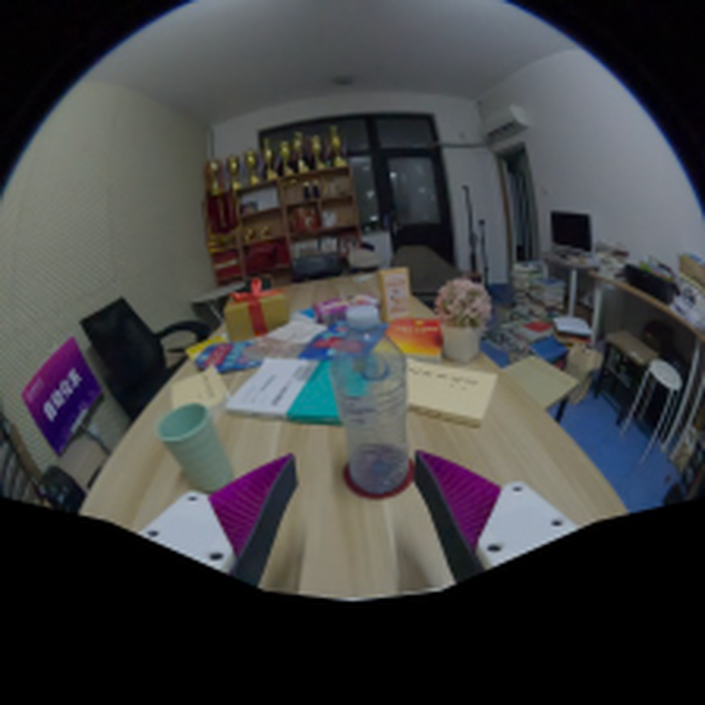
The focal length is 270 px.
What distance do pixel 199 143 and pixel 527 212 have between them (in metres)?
4.282

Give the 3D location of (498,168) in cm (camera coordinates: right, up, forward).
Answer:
(201.8, 254.8, 277.1)

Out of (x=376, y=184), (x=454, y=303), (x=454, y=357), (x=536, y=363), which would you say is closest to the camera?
(x=454, y=303)

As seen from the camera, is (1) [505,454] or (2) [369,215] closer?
(1) [505,454]

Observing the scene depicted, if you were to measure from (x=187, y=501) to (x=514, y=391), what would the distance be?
19.68 inches

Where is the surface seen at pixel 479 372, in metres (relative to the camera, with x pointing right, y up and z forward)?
(0.239, -0.042, 0.484)

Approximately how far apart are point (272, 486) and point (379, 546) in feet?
0.644

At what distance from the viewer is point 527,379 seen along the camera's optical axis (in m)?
0.952

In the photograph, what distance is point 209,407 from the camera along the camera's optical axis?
0.482 m

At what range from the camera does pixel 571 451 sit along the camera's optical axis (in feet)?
0.901

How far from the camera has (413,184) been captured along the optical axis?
2993mm

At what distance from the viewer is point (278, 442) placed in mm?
405

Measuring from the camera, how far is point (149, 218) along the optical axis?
65.28 inches

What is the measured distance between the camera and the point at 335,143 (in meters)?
2.563

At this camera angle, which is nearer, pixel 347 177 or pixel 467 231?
pixel 347 177

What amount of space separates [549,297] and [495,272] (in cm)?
198.2

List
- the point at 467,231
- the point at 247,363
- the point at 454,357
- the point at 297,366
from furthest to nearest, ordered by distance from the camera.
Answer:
the point at 467,231 > the point at 247,363 > the point at 297,366 > the point at 454,357

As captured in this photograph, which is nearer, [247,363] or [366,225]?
[247,363]

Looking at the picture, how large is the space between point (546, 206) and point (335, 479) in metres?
3.256

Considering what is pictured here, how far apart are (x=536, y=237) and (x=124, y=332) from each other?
418.2cm

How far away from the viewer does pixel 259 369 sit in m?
0.603

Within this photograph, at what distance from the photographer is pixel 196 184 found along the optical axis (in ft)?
7.899

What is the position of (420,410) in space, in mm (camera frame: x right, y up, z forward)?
(106, -97, 429)
